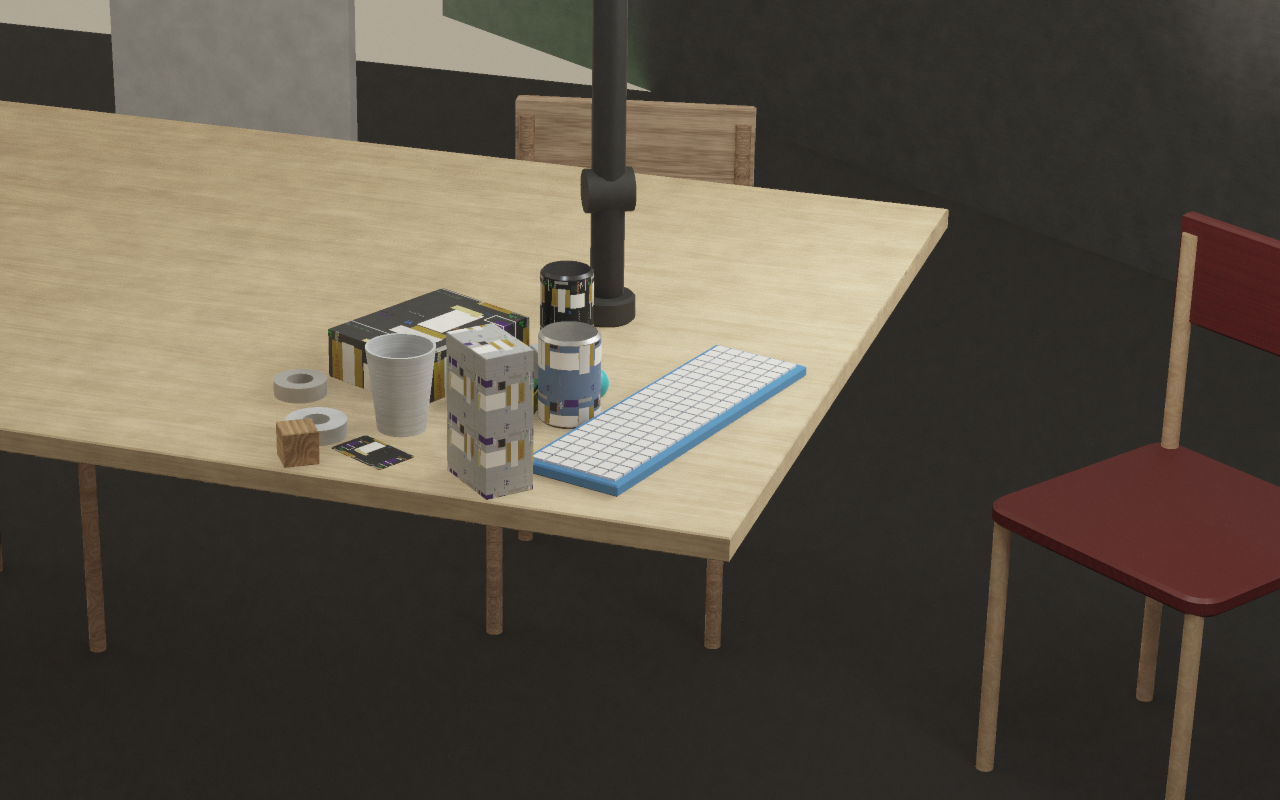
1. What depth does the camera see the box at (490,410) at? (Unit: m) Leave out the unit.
3.00
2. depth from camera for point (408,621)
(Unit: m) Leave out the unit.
4.81
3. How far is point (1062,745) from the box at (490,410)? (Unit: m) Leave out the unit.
1.77
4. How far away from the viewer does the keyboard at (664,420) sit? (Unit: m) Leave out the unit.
3.21
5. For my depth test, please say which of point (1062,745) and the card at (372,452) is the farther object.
point (1062,745)
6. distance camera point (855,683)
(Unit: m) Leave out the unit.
4.64
